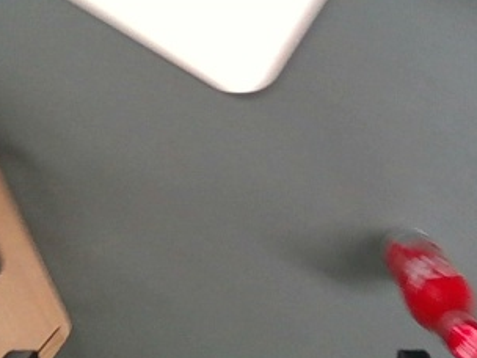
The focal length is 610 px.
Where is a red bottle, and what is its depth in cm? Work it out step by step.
Location: (438, 295)
Endpoints: (411, 313), (468, 284)
Size in the image = √((468 − 411)² + (313 − 284)²) = 64 px
Actual size ≈ 5.0 cm
Distance = focal length × actual size / size in the image = 610 × 5.0 / 64 = 47.7 cm
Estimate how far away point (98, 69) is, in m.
0.57
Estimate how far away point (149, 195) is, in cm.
59.4
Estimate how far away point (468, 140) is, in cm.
57.3
